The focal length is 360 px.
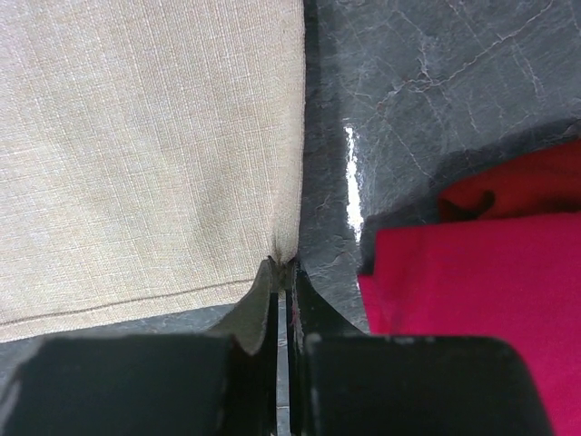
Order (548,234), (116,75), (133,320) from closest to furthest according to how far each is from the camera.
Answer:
(548,234) < (116,75) < (133,320)

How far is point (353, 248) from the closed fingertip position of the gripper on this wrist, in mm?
31

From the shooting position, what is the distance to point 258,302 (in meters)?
0.10

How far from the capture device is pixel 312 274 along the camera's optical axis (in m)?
0.16

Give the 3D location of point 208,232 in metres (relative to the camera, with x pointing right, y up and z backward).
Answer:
(-0.035, -0.006, -0.154)

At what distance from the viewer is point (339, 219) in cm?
15.0

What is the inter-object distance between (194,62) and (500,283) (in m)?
0.13

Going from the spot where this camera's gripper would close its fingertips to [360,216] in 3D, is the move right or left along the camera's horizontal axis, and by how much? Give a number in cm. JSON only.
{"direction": "right", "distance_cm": 3.2}

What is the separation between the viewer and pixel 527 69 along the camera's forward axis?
0.418ft

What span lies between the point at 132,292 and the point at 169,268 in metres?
0.02

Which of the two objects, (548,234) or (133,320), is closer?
(548,234)

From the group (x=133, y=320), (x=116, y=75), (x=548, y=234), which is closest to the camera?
(x=548, y=234)

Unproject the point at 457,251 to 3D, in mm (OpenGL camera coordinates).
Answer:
(58, -11, -122)

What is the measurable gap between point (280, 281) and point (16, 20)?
13.4cm

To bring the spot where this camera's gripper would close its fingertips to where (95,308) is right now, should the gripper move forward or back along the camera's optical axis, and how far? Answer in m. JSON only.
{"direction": "forward", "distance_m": 0.021}

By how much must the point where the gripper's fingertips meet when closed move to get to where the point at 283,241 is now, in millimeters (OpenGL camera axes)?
(0, 11, -3)

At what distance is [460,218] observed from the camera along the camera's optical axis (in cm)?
13.3

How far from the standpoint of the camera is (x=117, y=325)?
17.1 centimetres

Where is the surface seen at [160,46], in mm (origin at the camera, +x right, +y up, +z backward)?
(-47, 63, -129)

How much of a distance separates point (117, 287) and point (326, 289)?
0.10 m

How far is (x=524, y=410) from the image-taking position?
0.098 ft

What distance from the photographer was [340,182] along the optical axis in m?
0.14

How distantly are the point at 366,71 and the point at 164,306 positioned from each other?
13.5 cm

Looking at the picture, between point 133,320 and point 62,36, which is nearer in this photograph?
point 62,36

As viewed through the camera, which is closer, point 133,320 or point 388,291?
point 388,291

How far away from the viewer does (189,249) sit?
0.16 meters

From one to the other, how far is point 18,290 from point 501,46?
0.755 feet
